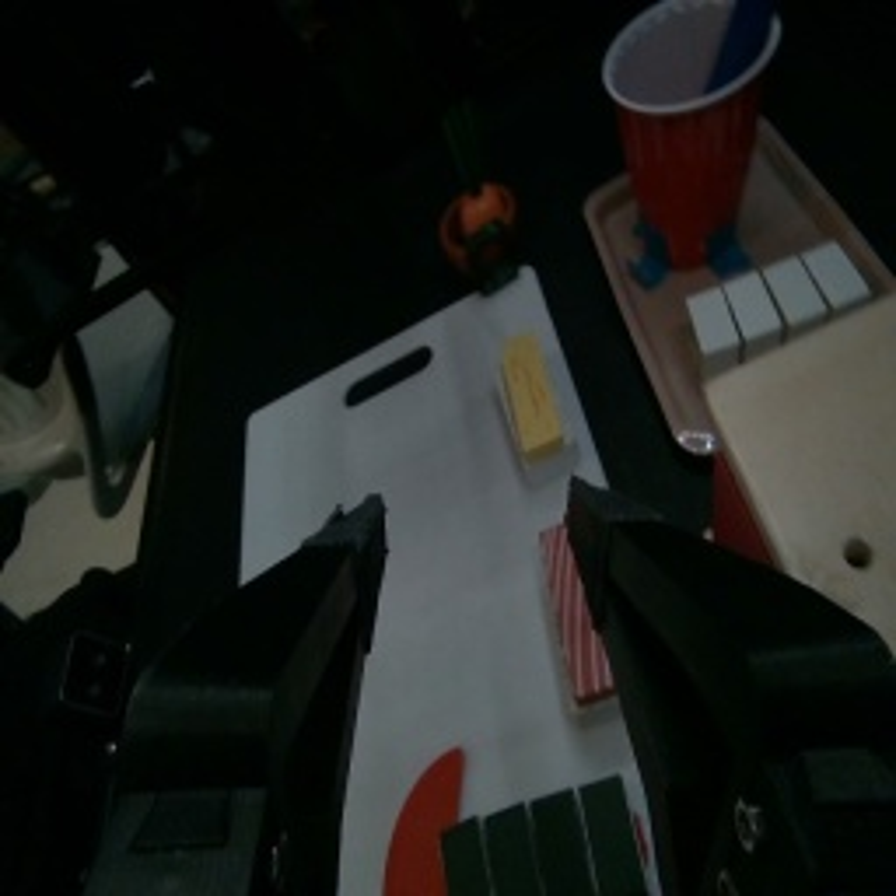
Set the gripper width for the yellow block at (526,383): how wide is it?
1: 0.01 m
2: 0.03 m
2: 0.03 m
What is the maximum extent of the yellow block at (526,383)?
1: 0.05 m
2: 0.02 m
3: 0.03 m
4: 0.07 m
4: 0.07 m
